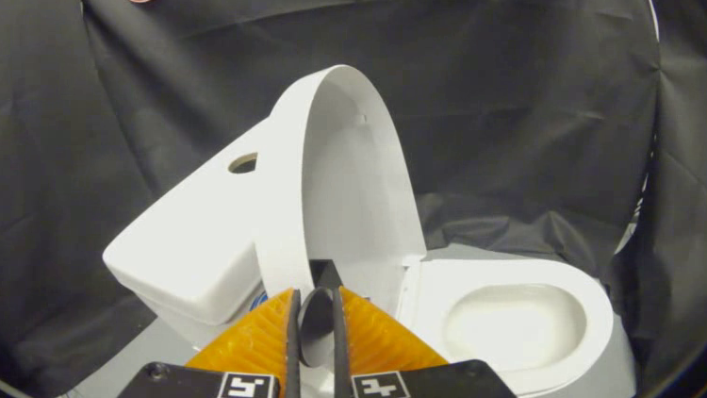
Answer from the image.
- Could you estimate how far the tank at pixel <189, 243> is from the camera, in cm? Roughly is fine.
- 18 centimetres.
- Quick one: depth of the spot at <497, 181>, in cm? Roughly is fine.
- 101 centimetres.
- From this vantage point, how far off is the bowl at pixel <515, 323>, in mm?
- 450 millimetres.
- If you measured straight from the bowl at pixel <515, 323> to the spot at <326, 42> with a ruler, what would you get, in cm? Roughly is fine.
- 89 centimetres.
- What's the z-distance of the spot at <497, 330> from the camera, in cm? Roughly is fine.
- 45 centimetres.
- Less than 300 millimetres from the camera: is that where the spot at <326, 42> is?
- No.
